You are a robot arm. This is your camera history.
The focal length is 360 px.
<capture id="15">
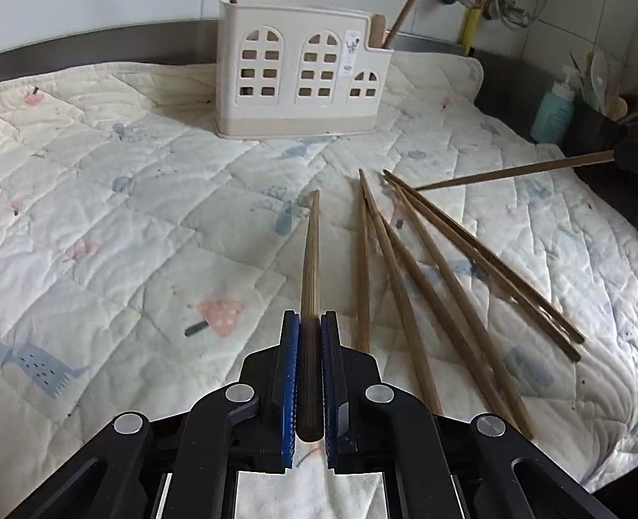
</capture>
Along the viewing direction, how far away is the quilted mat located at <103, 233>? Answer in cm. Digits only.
22.8
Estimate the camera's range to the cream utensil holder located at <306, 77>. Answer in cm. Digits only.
33.6
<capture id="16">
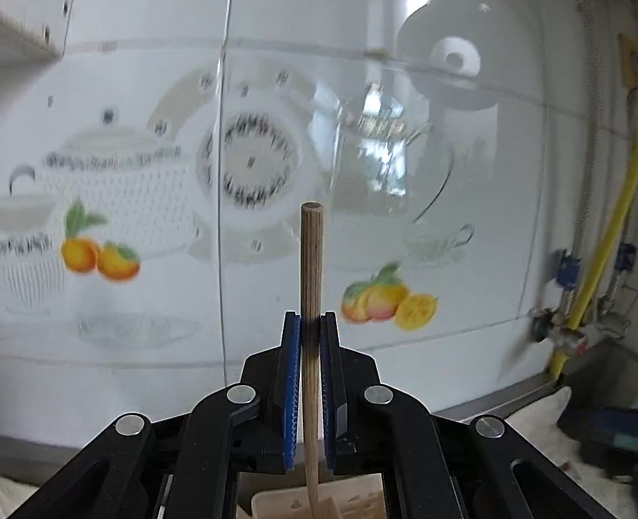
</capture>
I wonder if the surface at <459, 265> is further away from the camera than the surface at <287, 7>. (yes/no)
Yes
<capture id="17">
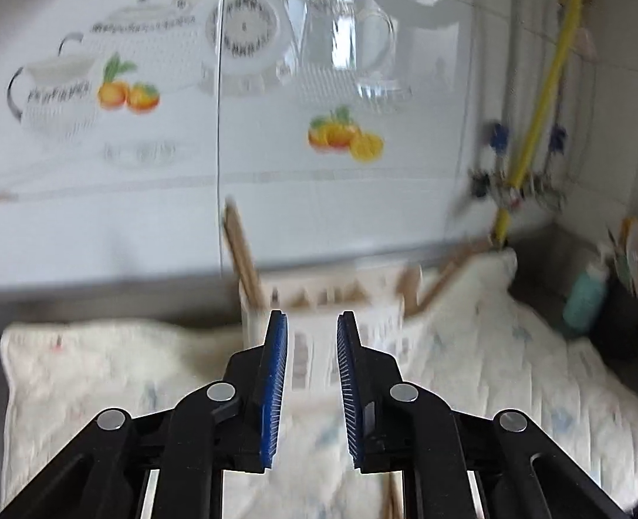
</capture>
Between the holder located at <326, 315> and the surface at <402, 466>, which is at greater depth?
holder located at <326, 315>
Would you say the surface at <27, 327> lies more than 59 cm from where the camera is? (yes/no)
No
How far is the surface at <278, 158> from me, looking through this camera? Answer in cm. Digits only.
38.4
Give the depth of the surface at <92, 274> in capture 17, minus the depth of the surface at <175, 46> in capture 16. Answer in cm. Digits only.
15.6
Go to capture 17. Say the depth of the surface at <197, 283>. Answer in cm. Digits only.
39.6
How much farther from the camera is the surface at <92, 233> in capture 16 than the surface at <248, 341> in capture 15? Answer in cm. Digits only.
3.6
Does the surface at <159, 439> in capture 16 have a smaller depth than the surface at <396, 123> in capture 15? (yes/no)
Yes
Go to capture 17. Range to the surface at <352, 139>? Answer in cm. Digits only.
40.7
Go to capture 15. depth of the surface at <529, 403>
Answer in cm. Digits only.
17.8
